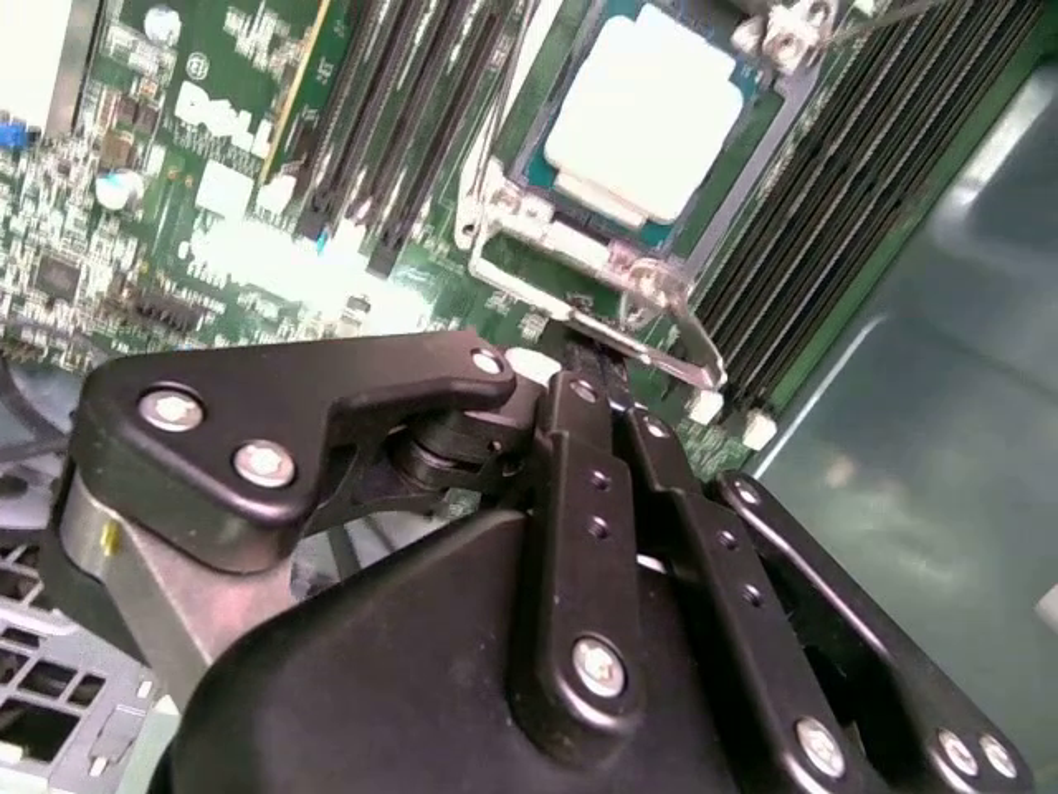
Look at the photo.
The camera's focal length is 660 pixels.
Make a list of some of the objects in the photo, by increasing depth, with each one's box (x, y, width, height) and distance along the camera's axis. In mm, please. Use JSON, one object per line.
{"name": "black memory slot", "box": [296, 0, 89, 195], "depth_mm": 169}
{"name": "black memory slot", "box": [298, 0, 129, 238], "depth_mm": 173}
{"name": "green computer motherboard", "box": [0, 0, 1055, 475], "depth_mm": 181}
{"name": "black memory slot", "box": [349, 0, 125, 228], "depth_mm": 181}
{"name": "black memory slot", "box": [717, 3, 252, 358], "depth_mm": 182}
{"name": "black memory slot", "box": [367, 13, 137, 263], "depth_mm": 183}
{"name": "black memory slot", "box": [746, 7, 292, 393], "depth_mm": 210}

